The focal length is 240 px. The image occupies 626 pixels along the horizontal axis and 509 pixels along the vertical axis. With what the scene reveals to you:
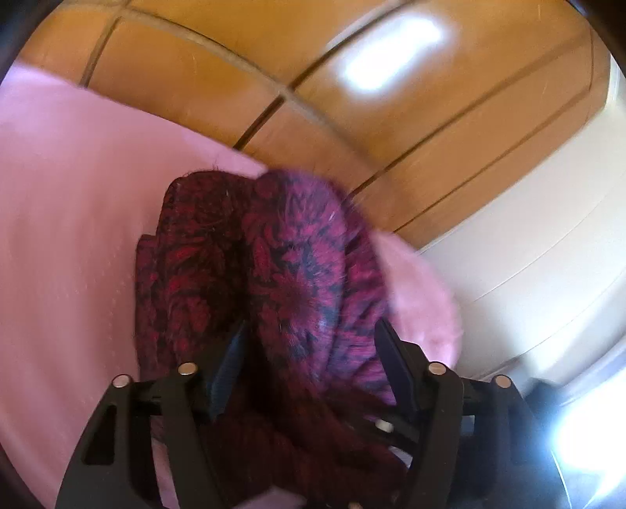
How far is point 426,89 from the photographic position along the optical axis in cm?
44.0

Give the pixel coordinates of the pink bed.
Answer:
(70, 204)

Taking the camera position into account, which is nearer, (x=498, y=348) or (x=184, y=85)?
(x=184, y=85)

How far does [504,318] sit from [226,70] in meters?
1.43

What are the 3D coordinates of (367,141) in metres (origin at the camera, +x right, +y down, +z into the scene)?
(0.147, -0.320, 0.571)

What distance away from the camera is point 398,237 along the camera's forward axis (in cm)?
106.9

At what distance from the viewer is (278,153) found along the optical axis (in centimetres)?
53.8

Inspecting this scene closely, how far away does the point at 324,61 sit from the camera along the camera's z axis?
357 millimetres

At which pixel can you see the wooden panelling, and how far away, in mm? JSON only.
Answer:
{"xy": [352, 117], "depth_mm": 496}

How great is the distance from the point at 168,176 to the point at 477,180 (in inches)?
42.95

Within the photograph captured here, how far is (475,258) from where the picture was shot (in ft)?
3.42

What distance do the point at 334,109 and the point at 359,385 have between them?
54.0 cm

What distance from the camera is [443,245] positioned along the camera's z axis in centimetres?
116.1

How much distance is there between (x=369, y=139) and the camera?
56.5cm

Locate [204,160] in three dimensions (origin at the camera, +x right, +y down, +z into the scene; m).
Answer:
(-0.173, -0.163, 0.335)

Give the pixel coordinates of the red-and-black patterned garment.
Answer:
(243,274)

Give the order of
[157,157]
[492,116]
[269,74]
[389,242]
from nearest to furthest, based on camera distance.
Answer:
[157,157], [269,74], [492,116], [389,242]

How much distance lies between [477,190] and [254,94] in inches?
39.78

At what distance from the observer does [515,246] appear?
903 mm

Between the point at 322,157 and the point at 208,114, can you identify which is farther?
the point at 322,157
